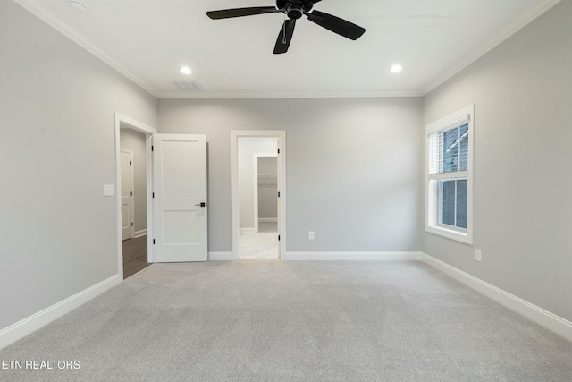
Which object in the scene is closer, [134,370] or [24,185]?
[134,370]

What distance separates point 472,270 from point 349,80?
112 inches

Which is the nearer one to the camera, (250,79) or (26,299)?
(26,299)

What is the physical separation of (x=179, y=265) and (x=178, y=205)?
91 cm

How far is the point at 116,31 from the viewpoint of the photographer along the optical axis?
222cm

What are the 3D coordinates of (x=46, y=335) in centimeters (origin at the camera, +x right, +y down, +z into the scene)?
(-190, 115, 182)

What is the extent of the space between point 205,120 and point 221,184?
3.50 feet

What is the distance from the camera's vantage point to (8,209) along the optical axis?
5.64 ft

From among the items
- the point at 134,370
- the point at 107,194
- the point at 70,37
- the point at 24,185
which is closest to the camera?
the point at 134,370

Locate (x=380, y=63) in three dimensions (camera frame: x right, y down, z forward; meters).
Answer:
(1.15, -1.56, 2.79)

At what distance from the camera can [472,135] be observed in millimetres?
2646

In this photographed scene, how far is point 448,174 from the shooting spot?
3.10 meters

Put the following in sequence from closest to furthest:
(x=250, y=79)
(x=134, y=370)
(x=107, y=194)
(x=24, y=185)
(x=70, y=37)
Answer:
1. (x=134, y=370)
2. (x=24, y=185)
3. (x=70, y=37)
4. (x=107, y=194)
5. (x=250, y=79)

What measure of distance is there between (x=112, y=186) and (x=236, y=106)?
2058mm

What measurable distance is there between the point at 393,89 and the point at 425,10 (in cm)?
164

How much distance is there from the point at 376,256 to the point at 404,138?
1.93 m

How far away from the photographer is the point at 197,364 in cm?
152

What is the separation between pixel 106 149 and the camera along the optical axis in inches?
104

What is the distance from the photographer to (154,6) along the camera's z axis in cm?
191

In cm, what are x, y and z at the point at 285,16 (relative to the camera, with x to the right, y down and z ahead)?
(0, -154, 202)

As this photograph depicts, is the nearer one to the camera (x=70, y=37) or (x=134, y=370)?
(x=134, y=370)

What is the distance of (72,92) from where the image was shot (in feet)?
7.33

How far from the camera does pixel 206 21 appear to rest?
6.84 feet
